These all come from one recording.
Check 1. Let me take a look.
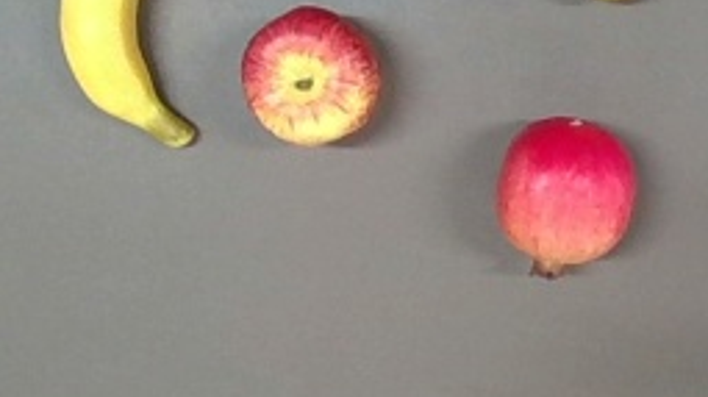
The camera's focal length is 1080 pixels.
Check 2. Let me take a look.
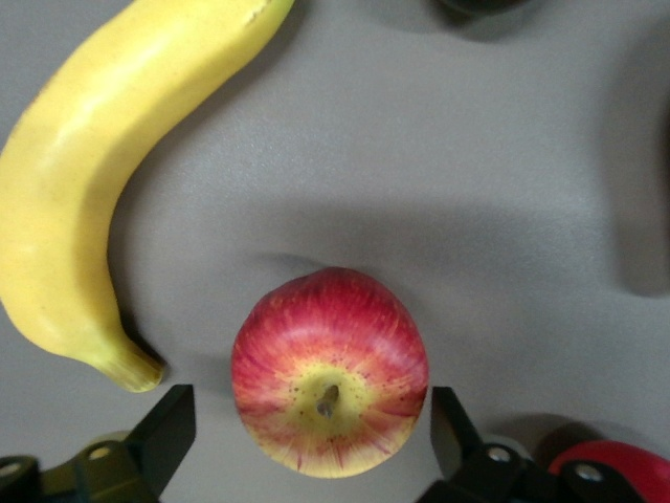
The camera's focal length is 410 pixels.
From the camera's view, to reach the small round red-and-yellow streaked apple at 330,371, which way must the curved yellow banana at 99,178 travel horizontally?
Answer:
Right.
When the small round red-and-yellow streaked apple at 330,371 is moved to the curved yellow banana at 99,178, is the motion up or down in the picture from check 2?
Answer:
Up.
